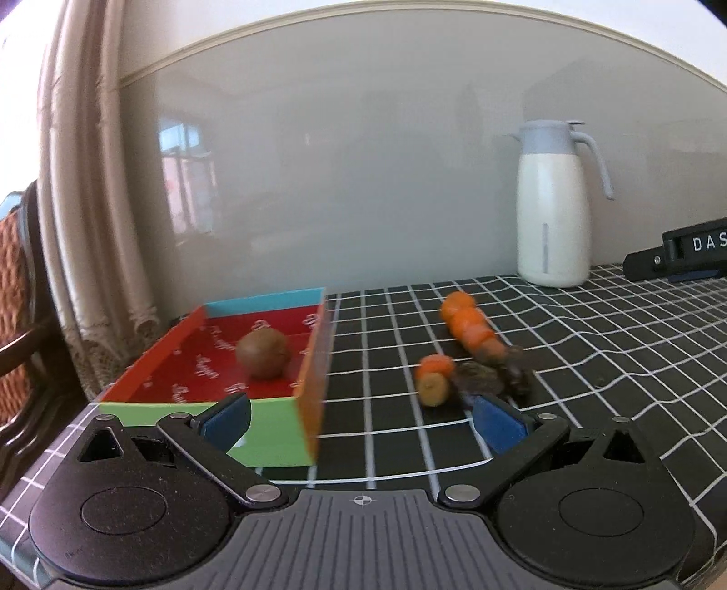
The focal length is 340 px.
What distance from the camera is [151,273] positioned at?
0.614 metres

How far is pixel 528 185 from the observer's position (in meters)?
0.461

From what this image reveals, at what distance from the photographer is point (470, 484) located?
0.063m

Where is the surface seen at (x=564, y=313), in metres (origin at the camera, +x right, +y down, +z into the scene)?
(0.262, 0.000, 0.388)

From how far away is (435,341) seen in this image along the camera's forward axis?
37.8 cm

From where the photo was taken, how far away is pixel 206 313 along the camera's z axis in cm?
41.8

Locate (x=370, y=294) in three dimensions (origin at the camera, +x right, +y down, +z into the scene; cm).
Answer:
(1.1, -3.0, 56.0)

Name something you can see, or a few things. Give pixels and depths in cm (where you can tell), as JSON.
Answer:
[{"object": "blue lid", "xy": [544, 139], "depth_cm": 41.7}, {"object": "brown kiwi", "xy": [263, 353], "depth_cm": 31.8}, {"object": "colourful box", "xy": [290, 431], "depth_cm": 19.9}, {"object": "curtain", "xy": [90, 204], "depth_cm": 47.5}, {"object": "wooden chair", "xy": [17, 282]}]

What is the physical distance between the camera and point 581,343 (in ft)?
1.023

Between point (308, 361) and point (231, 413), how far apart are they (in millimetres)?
128

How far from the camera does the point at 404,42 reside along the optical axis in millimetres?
468

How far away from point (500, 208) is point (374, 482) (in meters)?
0.529

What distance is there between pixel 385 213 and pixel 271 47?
1.312ft

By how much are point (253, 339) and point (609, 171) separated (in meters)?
0.724

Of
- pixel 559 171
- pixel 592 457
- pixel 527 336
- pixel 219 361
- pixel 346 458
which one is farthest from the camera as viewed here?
pixel 559 171

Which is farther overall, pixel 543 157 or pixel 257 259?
pixel 257 259

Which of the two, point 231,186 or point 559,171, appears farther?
point 231,186

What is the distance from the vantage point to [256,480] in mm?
65
